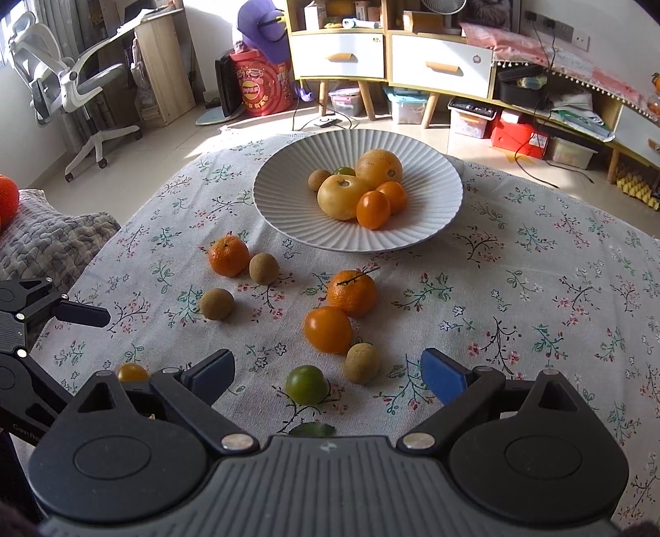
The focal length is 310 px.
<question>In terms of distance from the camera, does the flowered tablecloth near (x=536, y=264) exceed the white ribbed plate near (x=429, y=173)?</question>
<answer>nope</answer>
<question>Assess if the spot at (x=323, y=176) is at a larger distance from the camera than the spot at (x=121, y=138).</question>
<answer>nope</answer>
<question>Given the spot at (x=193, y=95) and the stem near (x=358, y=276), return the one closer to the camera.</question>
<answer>the stem near (x=358, y=276)</answer>
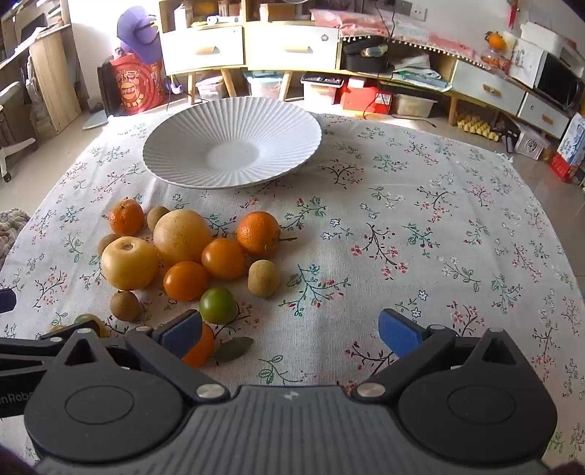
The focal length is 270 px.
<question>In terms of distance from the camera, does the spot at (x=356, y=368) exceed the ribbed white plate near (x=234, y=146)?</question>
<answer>nope</answer>
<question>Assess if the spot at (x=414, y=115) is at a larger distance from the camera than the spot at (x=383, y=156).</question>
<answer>yep</answer>
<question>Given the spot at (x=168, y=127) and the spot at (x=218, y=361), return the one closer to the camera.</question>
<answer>the spot at (x=218, y=361)</answer>
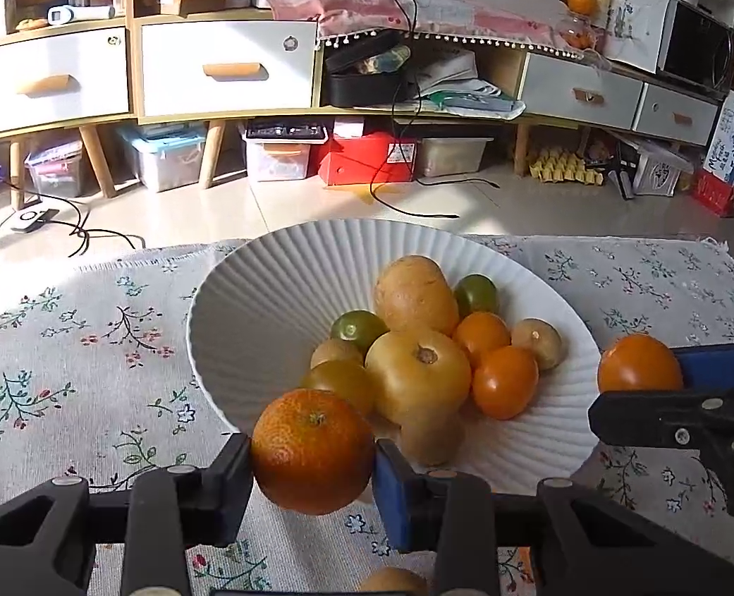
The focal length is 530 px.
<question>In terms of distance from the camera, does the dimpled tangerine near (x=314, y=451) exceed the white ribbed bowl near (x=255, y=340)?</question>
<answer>nope</answer>
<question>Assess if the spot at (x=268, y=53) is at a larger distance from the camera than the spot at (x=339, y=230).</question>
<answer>yep</answer>
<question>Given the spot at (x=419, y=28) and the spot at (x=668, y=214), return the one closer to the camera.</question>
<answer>the spot at (x=419, y=28)</answer>
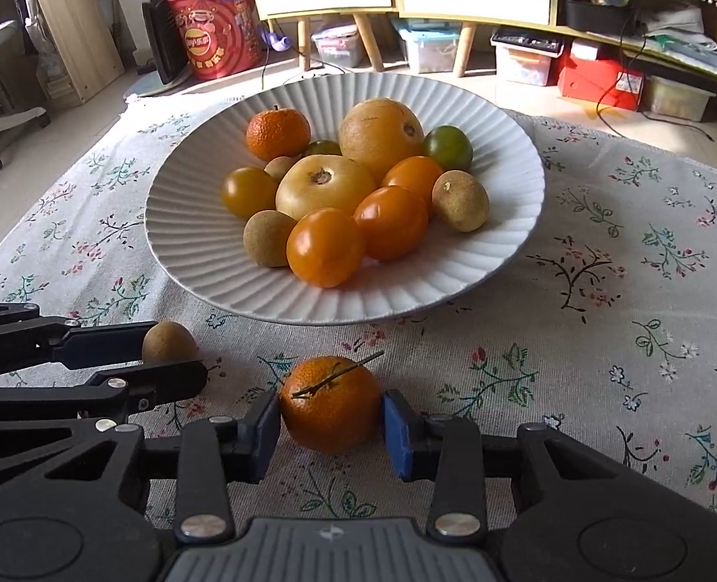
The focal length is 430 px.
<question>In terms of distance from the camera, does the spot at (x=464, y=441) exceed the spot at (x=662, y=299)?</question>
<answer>nope</answer>
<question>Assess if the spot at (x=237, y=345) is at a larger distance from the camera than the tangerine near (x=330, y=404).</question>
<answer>yep</answer>
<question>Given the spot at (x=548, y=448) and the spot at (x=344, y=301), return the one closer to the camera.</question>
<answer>the spot at (x=548, y=448)</answer>
